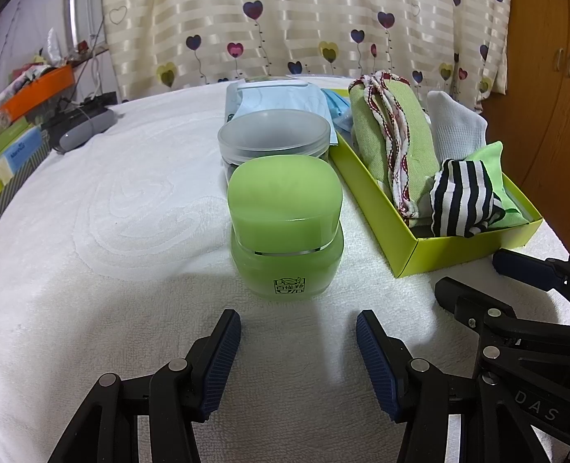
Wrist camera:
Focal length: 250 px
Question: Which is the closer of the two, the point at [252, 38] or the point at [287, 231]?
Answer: The point at [287, 231]

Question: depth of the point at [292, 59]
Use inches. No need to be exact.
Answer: 23 inches

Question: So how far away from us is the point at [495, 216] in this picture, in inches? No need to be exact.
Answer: 5 inches

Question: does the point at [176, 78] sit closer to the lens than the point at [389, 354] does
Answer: No

